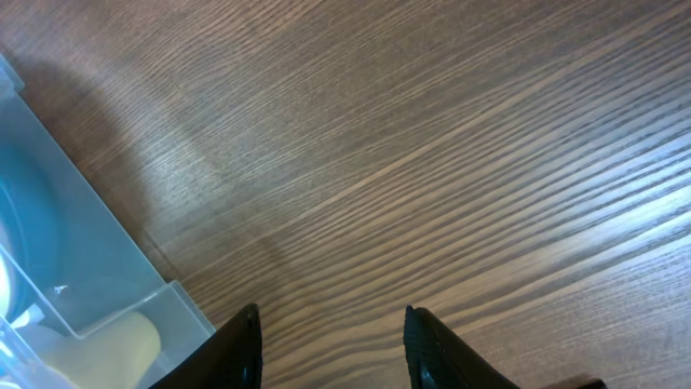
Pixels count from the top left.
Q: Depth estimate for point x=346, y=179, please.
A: 26.2 centimeters
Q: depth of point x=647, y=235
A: 23.7 centimeters
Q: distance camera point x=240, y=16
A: 24.4 centimeters
